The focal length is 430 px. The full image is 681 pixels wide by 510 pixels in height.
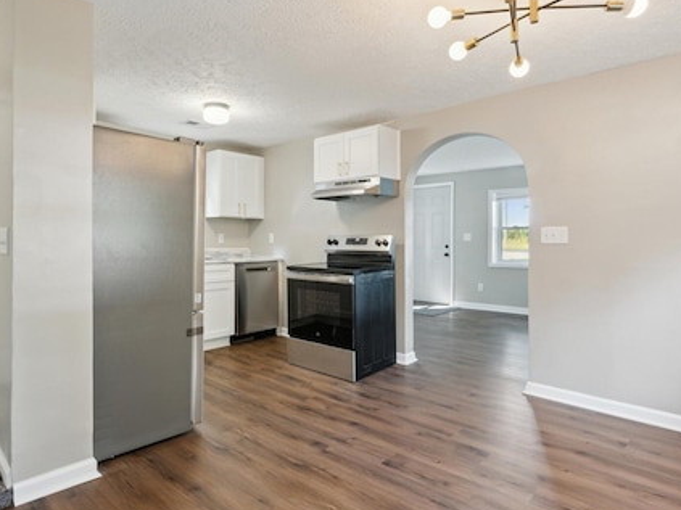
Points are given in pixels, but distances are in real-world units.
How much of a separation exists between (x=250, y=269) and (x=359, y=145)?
187cm

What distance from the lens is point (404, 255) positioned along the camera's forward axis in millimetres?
4177

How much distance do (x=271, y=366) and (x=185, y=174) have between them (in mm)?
2156

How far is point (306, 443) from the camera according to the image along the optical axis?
2.47 meters

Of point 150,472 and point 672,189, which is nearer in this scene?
point 150,472

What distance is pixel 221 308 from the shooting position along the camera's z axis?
4.56m

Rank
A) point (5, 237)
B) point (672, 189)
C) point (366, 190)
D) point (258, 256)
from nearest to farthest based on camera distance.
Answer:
point (5, 237) → point (672, 189) → point (366, 190) → point (258, 256)

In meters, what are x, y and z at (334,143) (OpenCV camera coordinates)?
(-0.09, -1.07, 4.25)

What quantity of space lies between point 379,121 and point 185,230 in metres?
2.55

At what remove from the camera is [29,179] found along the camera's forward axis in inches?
68.8

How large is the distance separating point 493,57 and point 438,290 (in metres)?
5.61

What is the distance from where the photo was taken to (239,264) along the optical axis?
15.7 ft

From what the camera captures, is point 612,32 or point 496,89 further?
point 496,89

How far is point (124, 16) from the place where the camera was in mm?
2172

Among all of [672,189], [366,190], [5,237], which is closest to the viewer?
[5,237]

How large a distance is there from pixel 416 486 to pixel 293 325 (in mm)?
2201

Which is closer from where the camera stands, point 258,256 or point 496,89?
point 496,89

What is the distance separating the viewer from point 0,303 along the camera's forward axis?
6.09 feet

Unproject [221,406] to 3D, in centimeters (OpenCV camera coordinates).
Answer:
(-86, 108, 293)

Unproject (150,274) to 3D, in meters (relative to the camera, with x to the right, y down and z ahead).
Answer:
(-1.06, 0.11, 2.27)

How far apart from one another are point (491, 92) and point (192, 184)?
8.06ft

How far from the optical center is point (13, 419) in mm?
1691

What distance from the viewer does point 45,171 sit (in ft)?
5.90
